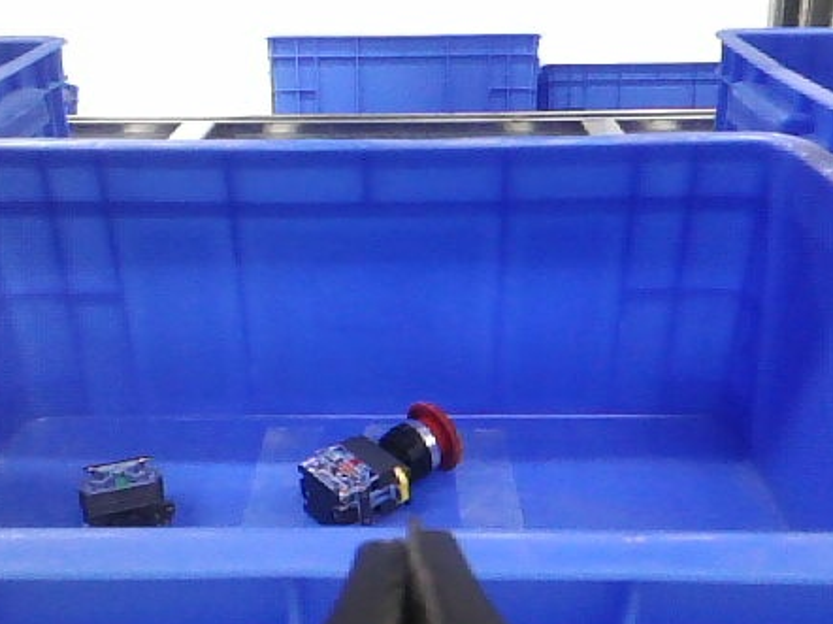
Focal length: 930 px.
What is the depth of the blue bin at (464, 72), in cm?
149.6
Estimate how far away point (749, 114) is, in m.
0.660
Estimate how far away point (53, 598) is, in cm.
19.5
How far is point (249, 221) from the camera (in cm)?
47.7
